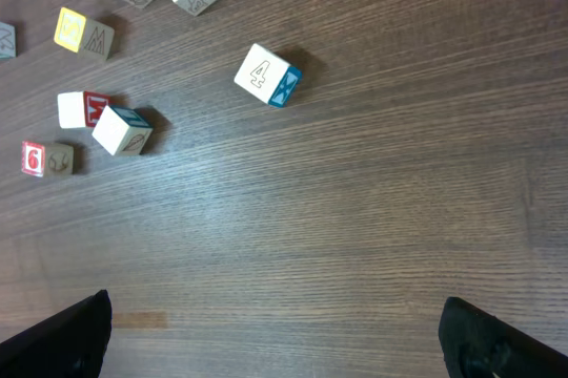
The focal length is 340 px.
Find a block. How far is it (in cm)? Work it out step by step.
Position in the image: (268, 77)
Edges: (243, 62), (291, 92)
Size in pixels = sqrt((291 - 243)**2 + (92 - 62)**2) = 57 px
Actual size ~ 3.9 cm
Depth = focal length * actual size / size in pixels = 340 * 3.9 / 57 = 23.3 cm
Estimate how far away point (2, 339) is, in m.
0.399
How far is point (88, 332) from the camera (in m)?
0.084
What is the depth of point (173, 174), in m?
0.296
